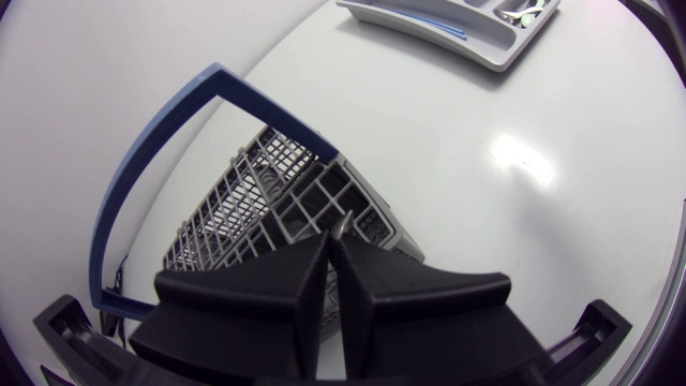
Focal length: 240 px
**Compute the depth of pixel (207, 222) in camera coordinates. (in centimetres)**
roughly 19.9 centimetres

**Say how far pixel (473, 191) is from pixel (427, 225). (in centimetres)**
roughly 5.7 centimetres

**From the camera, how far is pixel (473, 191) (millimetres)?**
roughly 207 millimetres

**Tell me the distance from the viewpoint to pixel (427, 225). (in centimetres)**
roughly 21.8 centimetres

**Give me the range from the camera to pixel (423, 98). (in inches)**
roughly 11.0 inches

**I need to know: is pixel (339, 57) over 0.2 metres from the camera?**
yes

